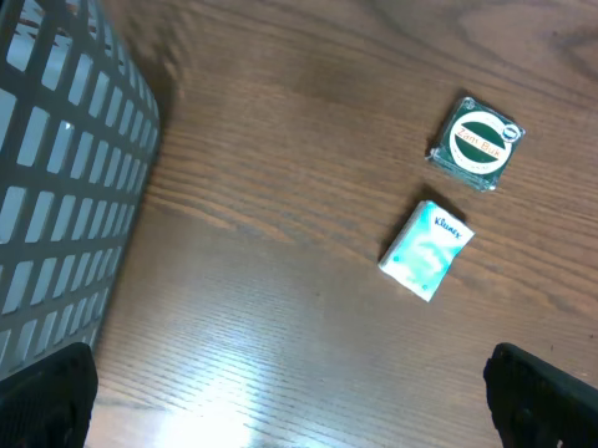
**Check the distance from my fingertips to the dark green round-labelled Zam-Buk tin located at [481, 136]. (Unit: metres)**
0.335 metres

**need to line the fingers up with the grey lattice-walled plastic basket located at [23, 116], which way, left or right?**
Left

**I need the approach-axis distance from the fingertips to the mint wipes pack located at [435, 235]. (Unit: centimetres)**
23.8 centimetres

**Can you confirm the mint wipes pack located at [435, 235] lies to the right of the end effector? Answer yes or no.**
Yes

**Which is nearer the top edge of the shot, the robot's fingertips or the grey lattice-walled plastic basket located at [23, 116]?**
The grey lattice-walled plastic basket located at [23, 116]

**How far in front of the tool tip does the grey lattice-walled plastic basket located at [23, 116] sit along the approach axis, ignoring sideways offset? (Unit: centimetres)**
10.1 centimetres

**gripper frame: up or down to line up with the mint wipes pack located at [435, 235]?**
Down

